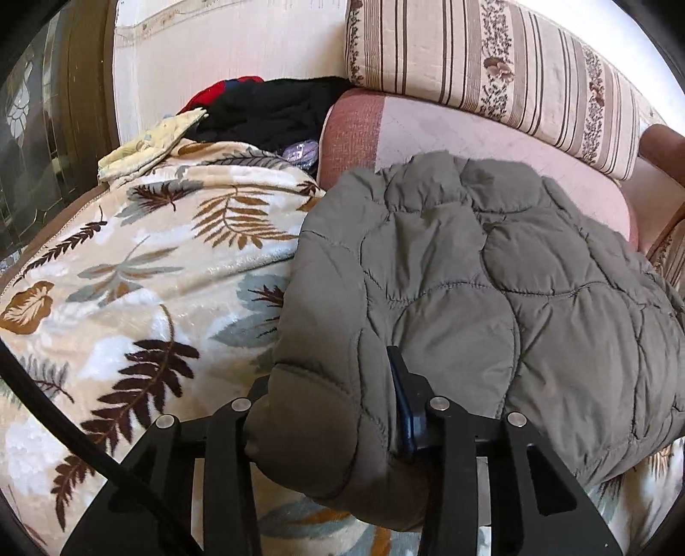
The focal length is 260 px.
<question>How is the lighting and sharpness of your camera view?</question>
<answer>Well lit and mostly sharp</answer>
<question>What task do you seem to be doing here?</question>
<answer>I seem to be handling a grey quilted garment over a sofa, perhaps to fold or move it.</answer>
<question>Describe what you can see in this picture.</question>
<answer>Black gripper fingers are at a puffy grey quilted garment above a leaf-patterned cloth, with a pink sofa back, a striped cushion and a pile of clothes behind.</answer>
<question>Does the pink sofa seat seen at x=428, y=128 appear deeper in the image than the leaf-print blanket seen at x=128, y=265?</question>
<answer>yes</answer>
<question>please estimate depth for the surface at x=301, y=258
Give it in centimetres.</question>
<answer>12.7</answer>
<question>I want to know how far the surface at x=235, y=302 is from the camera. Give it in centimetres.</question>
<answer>22.9</answer>
